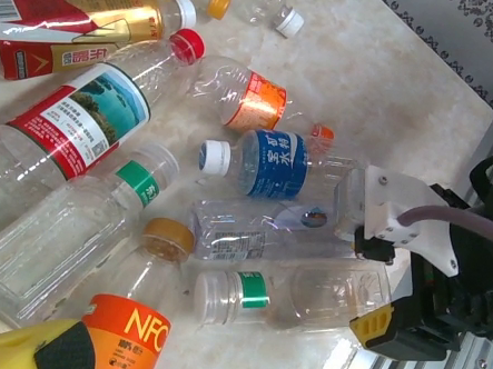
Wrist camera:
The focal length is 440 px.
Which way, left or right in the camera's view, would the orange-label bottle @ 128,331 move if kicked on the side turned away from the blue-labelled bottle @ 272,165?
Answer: Right.
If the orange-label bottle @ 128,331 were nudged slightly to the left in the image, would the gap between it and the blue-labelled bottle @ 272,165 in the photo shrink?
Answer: No.
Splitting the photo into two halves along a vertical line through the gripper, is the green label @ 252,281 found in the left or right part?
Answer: Left.
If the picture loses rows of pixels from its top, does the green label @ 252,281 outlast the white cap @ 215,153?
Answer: Yes.
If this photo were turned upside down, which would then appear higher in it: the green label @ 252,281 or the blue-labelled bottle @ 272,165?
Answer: The green label.
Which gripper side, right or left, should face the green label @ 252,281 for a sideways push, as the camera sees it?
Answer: Left.
